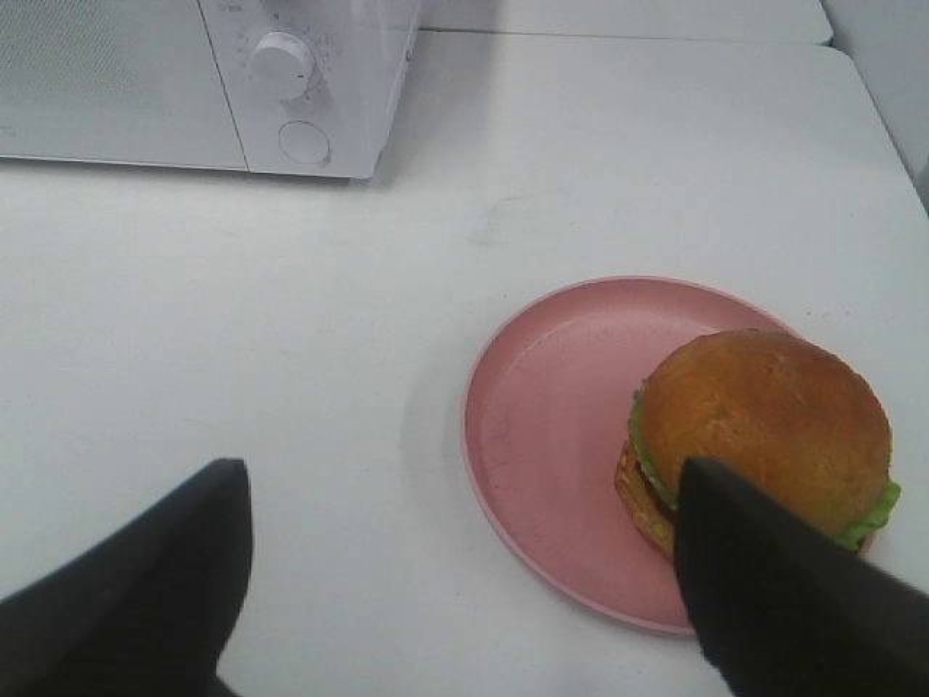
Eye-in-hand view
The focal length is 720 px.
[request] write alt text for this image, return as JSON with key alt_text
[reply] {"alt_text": "A burger on a pink plate on a white surface, with a grey appliance-like panel with a round knob behind and dark gripper fingers in the foreground"}
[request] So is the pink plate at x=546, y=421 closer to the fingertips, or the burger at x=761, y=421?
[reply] the burger
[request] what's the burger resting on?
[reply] The burger is resting on the pink plate.
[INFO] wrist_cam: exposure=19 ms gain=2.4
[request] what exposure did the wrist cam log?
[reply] The logged exposure is 19 ms.
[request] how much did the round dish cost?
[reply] The photo doesn't show a price, so I can't tell what it cost.
